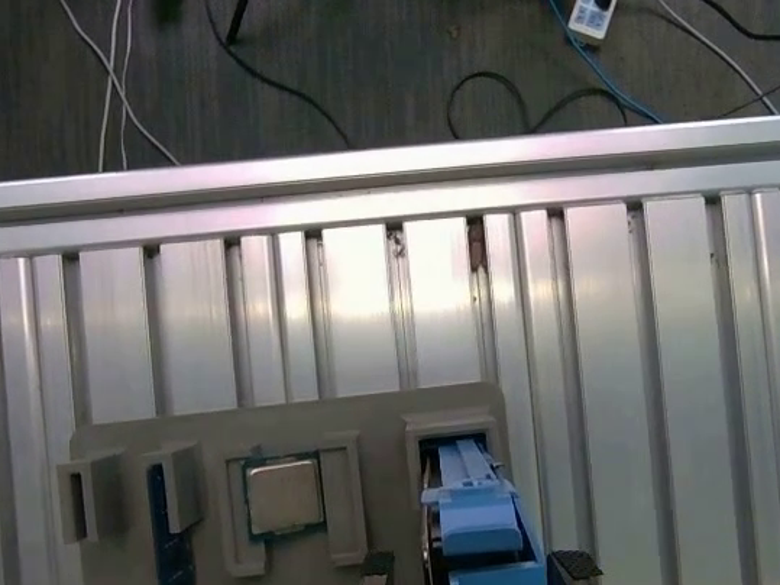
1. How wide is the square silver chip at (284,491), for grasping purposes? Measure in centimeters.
3.1 centimeters
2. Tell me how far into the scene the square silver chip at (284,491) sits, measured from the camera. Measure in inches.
10.2 inches
